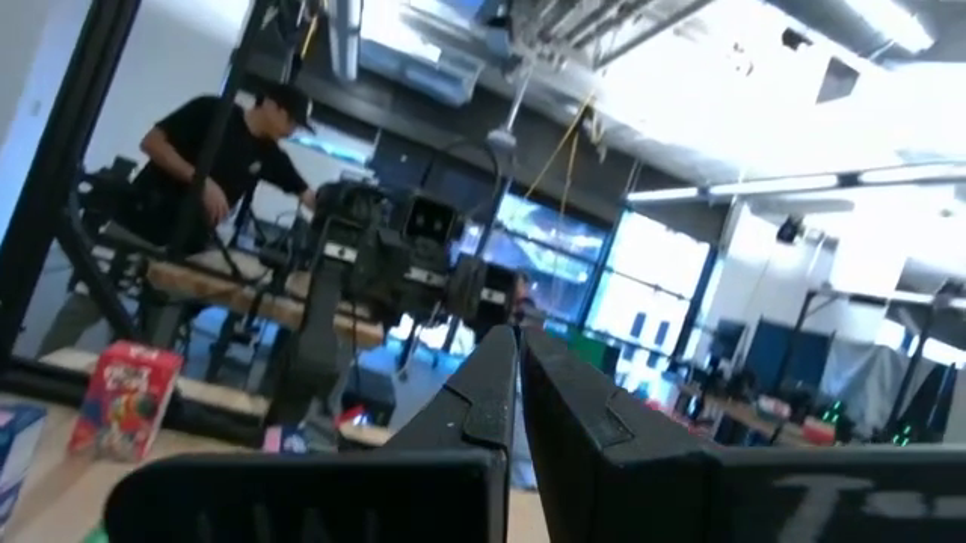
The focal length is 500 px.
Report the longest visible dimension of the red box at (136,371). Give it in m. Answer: Looks like 0.127m.
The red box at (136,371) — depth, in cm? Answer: Estimated at 54.2cm.
